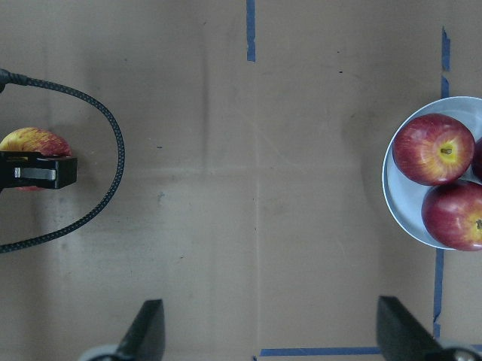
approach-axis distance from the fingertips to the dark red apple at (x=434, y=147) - 0.211 m
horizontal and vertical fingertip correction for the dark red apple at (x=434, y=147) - 0.185 m right / 0.072 m up
